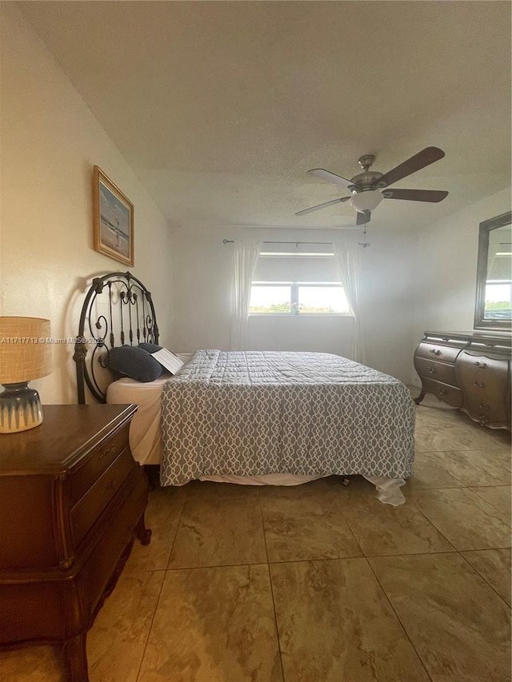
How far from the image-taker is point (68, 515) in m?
0.82

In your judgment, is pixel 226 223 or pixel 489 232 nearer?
pixel 489 232

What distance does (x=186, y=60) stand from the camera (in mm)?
1479

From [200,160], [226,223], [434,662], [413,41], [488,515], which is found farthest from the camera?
[226,223]

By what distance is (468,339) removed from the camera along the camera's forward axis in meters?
2.85

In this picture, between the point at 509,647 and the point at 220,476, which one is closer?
the point at 509,647

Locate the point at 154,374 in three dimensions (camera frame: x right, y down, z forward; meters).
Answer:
(-0.72, 0.24, 1.99)

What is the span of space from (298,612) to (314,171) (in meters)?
2.45

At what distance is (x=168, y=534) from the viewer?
5.06 feet

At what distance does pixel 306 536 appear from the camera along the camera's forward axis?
1526mm

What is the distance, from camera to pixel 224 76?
158 cm

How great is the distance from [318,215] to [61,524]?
3.84 meters

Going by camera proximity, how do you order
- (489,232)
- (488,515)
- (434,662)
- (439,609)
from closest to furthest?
1. (434,662)
2. (439,609)
3. (488,515)
4. (489,232)

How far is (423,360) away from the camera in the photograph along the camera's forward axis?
336cm

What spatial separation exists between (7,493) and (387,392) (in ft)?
6.36

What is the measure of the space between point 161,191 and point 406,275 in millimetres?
3770

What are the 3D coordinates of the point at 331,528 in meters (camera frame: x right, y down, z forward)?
(0.43, 1.06, 1.58)

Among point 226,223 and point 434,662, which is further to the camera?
point 226,223

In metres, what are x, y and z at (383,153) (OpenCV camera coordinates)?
(1.04, -1.53, 2.29)

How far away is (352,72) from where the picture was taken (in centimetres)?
154

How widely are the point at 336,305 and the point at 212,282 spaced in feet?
6.55

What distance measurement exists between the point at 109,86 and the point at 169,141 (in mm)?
556

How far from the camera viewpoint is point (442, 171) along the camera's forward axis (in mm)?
2619
